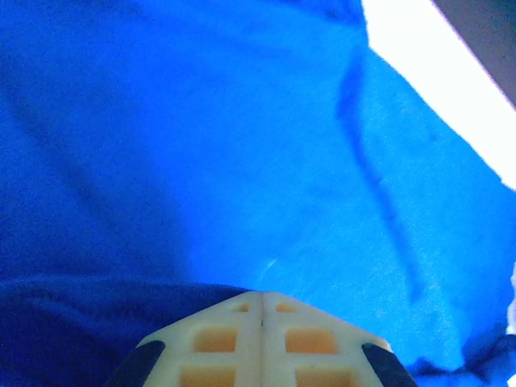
### how far ahead of the gripper tips is the blue cloth at pixel <192, 141> along its axis
Give it in m. Tell me briefly.
Something like 0.065 m.

### Should the TCP slide left or right to align with the blue cloth at pixel <192, 141>? Tell me briefly.
Easy: left.

### For the tool to point directly at the blue cloth at pixel <192, 141>, does it move up or down in the camera picture? Tell me briefly.
I'd say up.

